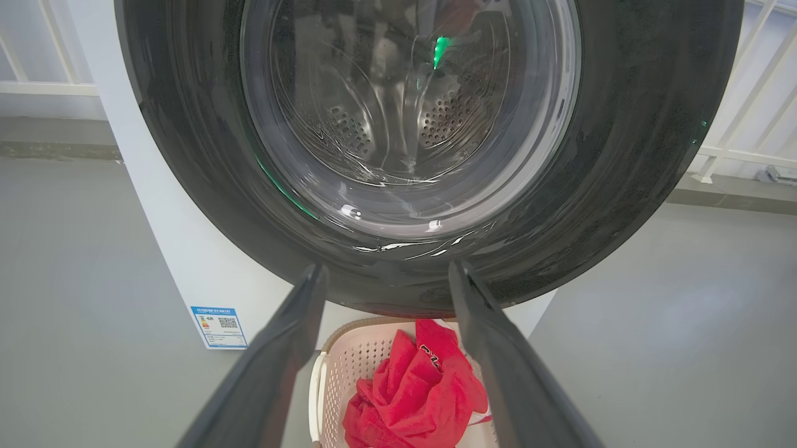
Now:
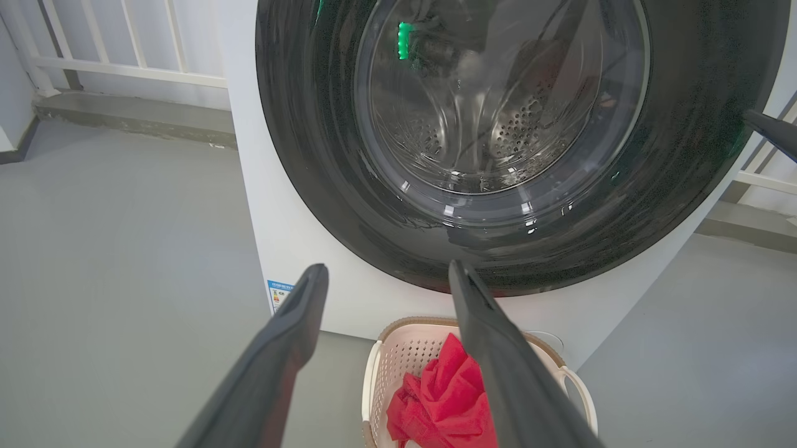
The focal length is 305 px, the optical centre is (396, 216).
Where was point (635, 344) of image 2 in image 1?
[573, 311]
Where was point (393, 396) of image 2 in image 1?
[348, 405]
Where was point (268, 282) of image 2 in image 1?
[192, 309]
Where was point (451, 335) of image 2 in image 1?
[399, 331]
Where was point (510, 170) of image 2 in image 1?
[439, 160]
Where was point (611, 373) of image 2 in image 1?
[555, 341]
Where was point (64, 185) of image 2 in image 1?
out of view
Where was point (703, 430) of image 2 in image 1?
[641, 381]
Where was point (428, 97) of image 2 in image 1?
[348, 90]
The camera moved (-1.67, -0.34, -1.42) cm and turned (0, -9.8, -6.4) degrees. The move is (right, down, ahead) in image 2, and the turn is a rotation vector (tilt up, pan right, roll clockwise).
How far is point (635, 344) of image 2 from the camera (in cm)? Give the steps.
In image 1: (573, 311)
Lens distortion: small
Without the rotation = (573, 311) rotated by (0, 9.8, 6.4) degrees = (637, 347)
Disparity in y = 347 - 344 = 3 px, too small to triangulate
Depth ≈ 59.4 cm
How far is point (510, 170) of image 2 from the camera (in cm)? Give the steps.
In image 1: (439, 160)
Lens distortion: small
Without the rotation = (439, 160) rotated by (0, 9.8, 6.4) degrees = (500, 166)
Disparity in x = 500 - 510 = -10 px
Pixels from centre = 500 - 396 = 104 px
Depth = (focal length · move right - pixels from centre · move ahead) / disparity = (305 · (-1.67) - 104 · (-1.42)) / (-10) = (-509.35 - (-147.68)) / (-10) = -361.67 / (-10) = 36.2 cm
